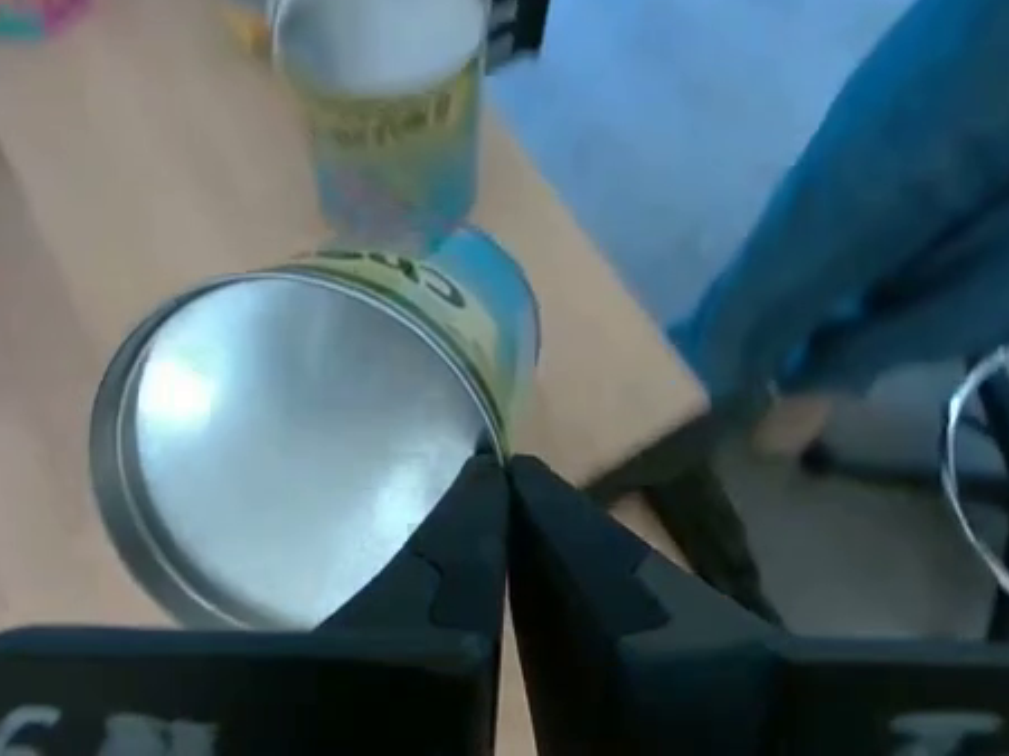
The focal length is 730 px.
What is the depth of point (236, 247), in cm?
29.9
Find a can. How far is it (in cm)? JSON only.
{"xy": [376, 14], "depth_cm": 21.9}
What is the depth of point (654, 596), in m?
0.06
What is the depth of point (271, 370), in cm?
11.7
